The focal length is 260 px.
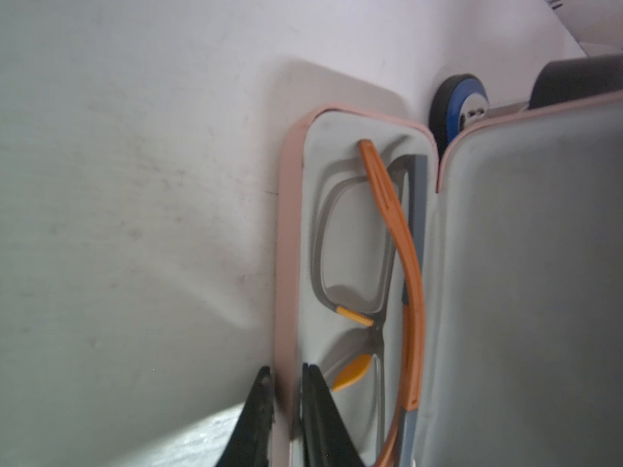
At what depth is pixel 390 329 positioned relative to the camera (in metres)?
0.121

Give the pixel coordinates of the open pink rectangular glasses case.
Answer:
(288,242)

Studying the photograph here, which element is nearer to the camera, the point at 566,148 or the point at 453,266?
the point at 566,148

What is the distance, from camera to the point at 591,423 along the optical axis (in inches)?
3.27

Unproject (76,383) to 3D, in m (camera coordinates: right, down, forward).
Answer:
(-0.064, 0.038, 0.066)

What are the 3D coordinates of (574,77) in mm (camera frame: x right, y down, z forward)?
(91, -51, 98)

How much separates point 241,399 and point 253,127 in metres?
0.090

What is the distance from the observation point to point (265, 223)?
0.090m

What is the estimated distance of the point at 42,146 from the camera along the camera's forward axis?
5.6 cm

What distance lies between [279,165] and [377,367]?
0.094 meters

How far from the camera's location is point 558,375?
0.089 metres

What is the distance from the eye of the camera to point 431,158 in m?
0.115

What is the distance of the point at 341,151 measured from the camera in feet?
0.321

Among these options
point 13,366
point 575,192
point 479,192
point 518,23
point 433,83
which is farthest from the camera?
point 518,23

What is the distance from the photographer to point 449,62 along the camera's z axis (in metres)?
0.134

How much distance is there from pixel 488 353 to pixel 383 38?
0.123 meters

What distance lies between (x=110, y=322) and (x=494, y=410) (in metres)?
0.134

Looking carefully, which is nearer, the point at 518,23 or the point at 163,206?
the point at 163,206
